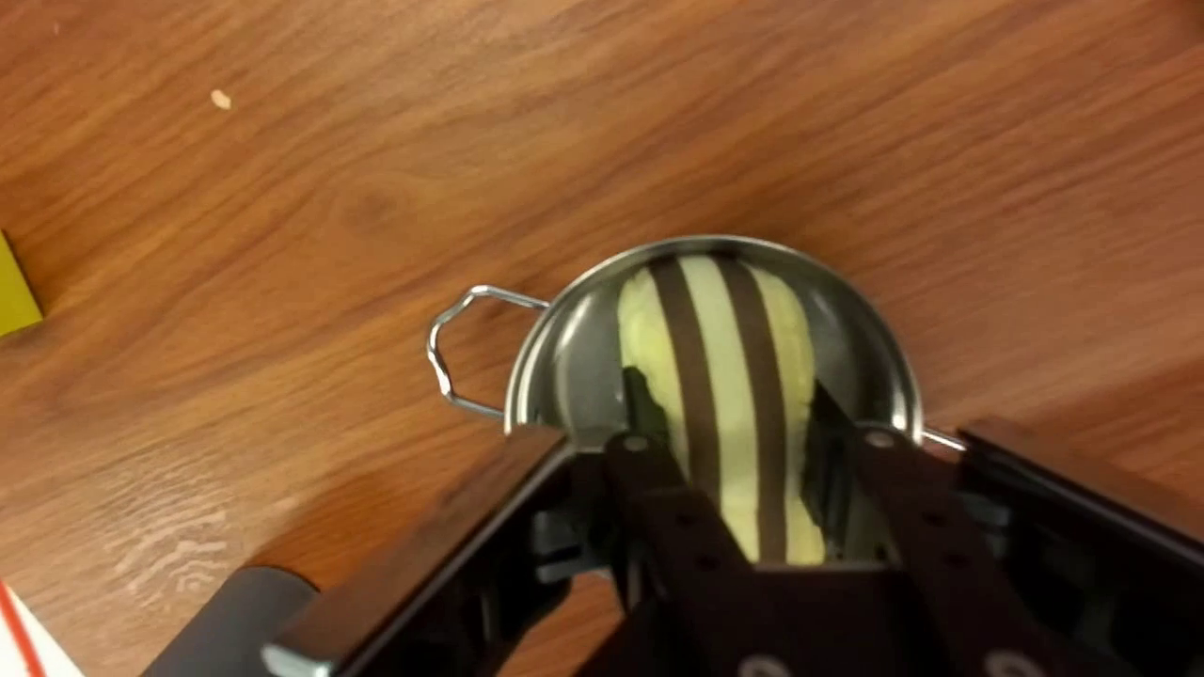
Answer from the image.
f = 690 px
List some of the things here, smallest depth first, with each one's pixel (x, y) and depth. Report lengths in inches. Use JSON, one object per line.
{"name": "silver metal pot", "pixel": [566, 375], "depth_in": 7.0}
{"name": "dark gray cylindrical object", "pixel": [227, 637], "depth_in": 8.4}
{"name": "yellow block", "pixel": [19, 309], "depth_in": 8.4}

